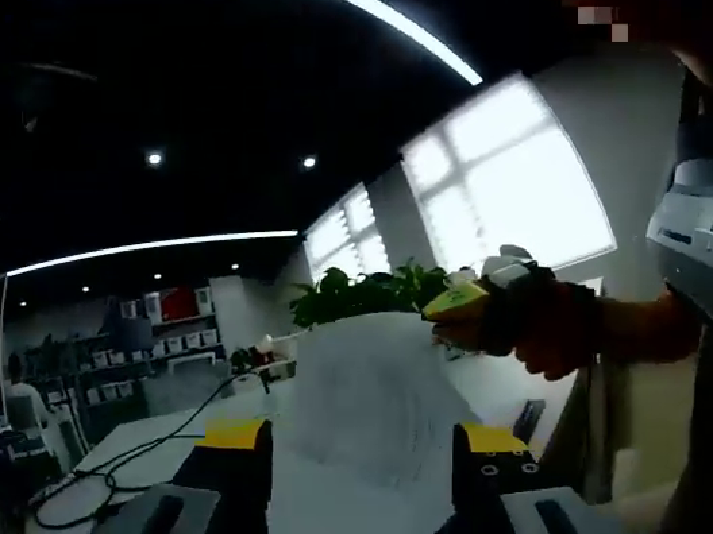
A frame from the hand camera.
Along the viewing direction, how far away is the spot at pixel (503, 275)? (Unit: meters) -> 0.199 m
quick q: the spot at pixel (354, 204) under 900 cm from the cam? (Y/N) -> Y
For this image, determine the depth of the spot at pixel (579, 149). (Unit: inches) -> 65.8 in
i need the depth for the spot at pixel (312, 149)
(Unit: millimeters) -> 2909 mm
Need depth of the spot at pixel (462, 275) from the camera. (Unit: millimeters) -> 1276 mm
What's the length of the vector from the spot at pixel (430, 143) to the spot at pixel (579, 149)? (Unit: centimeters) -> 159.5 cm
